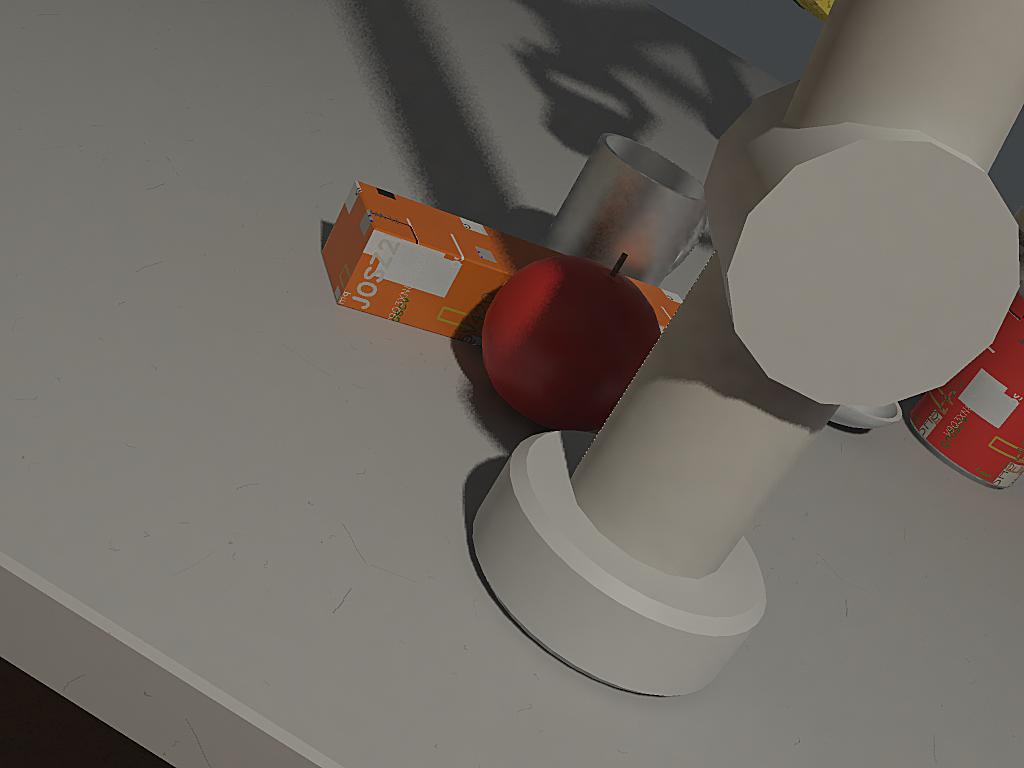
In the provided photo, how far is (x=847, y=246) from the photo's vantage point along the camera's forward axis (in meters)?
0.29

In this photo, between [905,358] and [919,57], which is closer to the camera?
[919,57]

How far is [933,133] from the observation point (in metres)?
0.29

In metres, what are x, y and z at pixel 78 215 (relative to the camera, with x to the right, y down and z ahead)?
(-0.165, -0.064, 0.438)

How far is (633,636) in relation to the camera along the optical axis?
1.125 feet

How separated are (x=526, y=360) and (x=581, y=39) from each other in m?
0.99

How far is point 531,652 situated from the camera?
352 mm

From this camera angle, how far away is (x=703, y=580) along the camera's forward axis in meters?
0.36

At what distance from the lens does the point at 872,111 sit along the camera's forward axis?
295 millimetres

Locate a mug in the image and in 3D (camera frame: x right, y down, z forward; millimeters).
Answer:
(630, 211), at (58, -85, 566)

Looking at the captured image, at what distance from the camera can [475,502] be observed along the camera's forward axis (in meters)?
0.41

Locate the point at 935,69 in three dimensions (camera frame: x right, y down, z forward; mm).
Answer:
(105, -78, 286)

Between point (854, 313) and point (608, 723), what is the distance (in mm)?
140

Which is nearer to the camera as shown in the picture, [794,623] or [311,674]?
[311,674]

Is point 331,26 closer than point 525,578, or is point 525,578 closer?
point 525,578

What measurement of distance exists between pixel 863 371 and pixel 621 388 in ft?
0.49

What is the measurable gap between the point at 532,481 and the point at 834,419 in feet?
1.07

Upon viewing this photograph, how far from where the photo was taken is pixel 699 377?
13.14 inches
